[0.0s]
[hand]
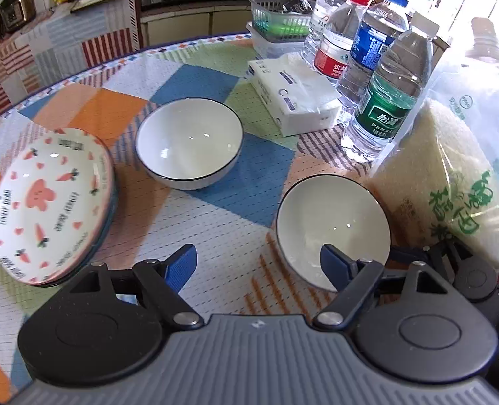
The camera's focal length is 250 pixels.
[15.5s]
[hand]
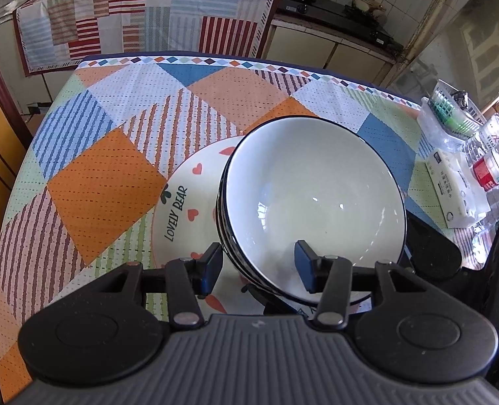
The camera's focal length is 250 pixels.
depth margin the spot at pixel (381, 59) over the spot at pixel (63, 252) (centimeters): 82.9
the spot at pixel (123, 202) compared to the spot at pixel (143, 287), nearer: spot at pixel (143, 287)
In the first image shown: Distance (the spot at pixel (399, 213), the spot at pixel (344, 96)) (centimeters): 17.9
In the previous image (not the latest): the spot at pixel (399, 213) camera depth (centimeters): 24.5
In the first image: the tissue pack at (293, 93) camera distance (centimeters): 30.4
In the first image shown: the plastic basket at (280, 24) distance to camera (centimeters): 33.9
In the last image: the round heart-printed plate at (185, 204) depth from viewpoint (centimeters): 21.0
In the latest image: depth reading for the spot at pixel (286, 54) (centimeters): 103.8
